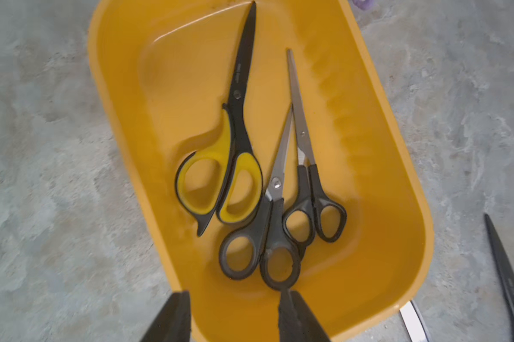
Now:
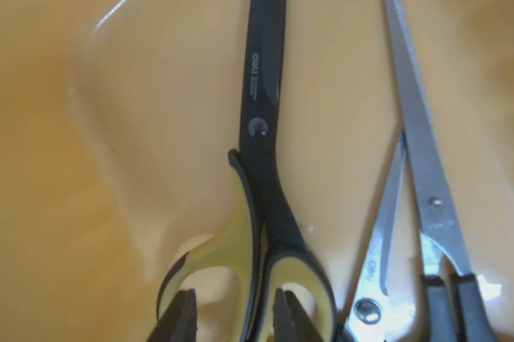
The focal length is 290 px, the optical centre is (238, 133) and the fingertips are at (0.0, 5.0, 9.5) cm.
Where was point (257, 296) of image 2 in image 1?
[229, 172]
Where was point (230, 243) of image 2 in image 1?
[219, 146]
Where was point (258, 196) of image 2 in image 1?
[234, 126]
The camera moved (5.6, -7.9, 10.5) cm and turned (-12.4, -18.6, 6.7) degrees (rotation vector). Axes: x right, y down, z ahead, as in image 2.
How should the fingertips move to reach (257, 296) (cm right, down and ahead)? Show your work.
In image 1: (229, 172)
Lens distortion: small
Corrected for the turn = (229, 172) rotated by (12.4, 18.6, -6.7) degrees = (327, 104)
Shift in y = 104 − 296 = -192 px
Pixels from centre = 104 − 133 = -29 px
Depth = (focal length × move down − pixels from centre × move ahead) ÷ shift = (290 × (-7.9) − (-29) × 10.5) ÷ (-192) = (-2291 − (-304.5)) ÷ (-192) = -1986.5 ÷ (-192) = 10.3 cm
Right of the camera ≈ 0.7 cm
Down from the camera ≈ 5.4 cm
Offset = (right, down, depth) − fingertips = (0.7, 5.4, 10.3) − (0.0, 5.0, 9.5) = (0.7, 0.4, 0.8) cm
Would closing now pinch that exact spot? maybe
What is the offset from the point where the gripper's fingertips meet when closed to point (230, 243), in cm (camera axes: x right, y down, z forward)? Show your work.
In image 1: (219, 146)
Lens distortion: small
Corrected for the turn = (219, 146) rotated by (12.4, 18.6, -6.7) degrees = (313, 78)
Shift in y = 78 − 243 = -165 px
Pixels from centre = 78 − 133 = -55 px
Depth = (focal length × move down − pixels from centre × move ahead) ÷ shift = (290 × (-7.9) − (-55) × 10.5) ÷ (-165) = (-2291 − (-577.5)) ÷ (-165) = -1713.5 ÷ (-165) = 10.4 cm
Right of the camera ≈ -0.3 cm
Down from the camera ≈ 3.7 cm
Offset = (right, down, depth) − fingertips = (-0.3, 3.7, 10.4) − (0.0, 5.0, 9.5) = (-0.3, -1.3, 0.9) cm
Would closing now pinch that exact spot? maybe
